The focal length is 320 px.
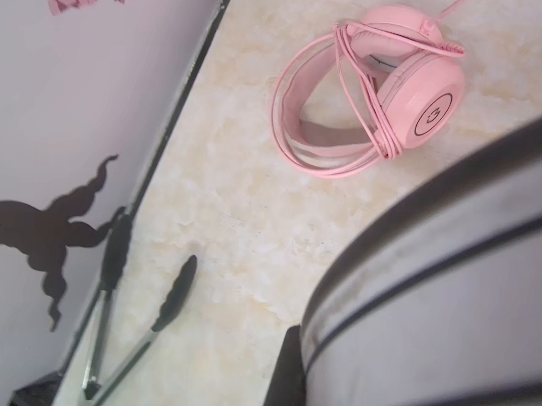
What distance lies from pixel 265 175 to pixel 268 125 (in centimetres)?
6.8

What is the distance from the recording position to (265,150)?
0.43m

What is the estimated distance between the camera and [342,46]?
0.33m

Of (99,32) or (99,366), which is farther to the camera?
(99,366)

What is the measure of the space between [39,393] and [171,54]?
0.50 meters

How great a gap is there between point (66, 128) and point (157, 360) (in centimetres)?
30.4

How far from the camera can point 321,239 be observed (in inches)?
15.14

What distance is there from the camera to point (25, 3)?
0.36 metres

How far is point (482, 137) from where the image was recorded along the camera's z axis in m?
0.33

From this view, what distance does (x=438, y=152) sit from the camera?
34.6cm

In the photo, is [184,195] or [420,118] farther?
[184,195]

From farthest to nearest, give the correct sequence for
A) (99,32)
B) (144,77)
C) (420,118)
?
(144,77) → (99,32) → (420,118)

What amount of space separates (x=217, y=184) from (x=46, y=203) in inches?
8.78

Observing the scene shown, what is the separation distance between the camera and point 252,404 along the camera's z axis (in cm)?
38.6

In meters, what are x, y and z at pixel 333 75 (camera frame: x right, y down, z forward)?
(0.088, -0.165, 0.414)

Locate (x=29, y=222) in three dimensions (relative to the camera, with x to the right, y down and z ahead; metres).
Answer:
(-0.304, 0.019, 0.456)

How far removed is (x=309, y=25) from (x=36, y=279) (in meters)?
0.51

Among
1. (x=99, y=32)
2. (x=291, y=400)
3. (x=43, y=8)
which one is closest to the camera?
(x=291, y=400)

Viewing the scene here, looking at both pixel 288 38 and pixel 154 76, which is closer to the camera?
pixel 288 38

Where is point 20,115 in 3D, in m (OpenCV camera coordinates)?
(-0.288, -0.099, 0.404)

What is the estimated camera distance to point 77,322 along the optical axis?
563 millimetres

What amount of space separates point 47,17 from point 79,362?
1.344 feet

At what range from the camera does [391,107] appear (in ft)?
0.95
